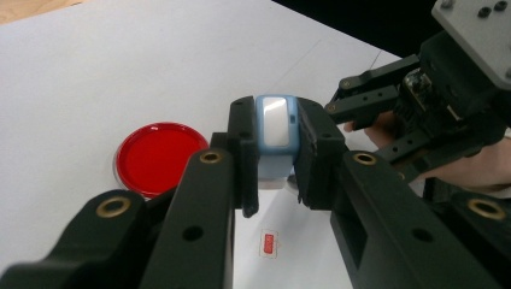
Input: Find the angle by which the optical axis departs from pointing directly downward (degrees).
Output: 41°
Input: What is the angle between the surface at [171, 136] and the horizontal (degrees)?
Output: 2°
